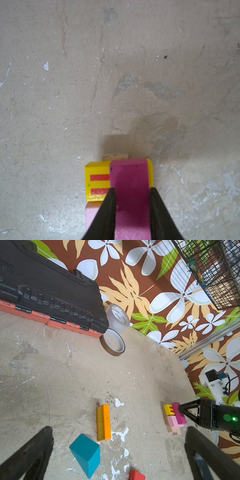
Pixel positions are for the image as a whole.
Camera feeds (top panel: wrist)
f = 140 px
How far is it, along the gripper's heading, from the fingertips to the yellow block located at (x=97, y=172)? Tell me briefly.
Around 0.9 inches to go.

Distance of the magenta block located at (x=131, y=180) from the gripper fingertips? Tell me briefly.
0.5 inches.

Is the yellow block located at (x=97, y=172) located at the right of the gripper, in this picture? Yes or no?
no

